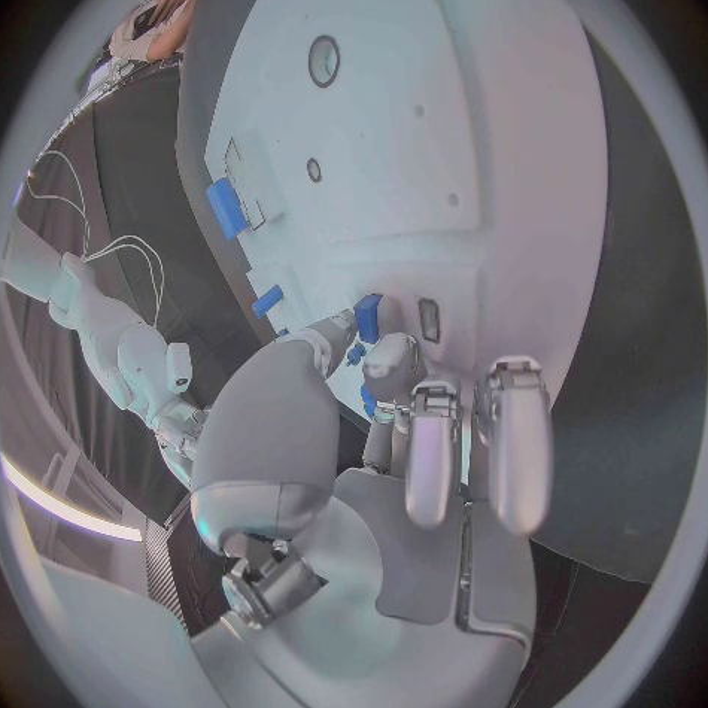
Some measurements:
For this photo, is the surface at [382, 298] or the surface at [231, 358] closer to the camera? The surface at [382, 298] is in front.
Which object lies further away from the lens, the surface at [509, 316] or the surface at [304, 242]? That would be the surface at [304, 242].
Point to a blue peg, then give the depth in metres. [365, 313], 0.119 metres
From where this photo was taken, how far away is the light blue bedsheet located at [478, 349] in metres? I can't find the light blue bedsheet in this picture.
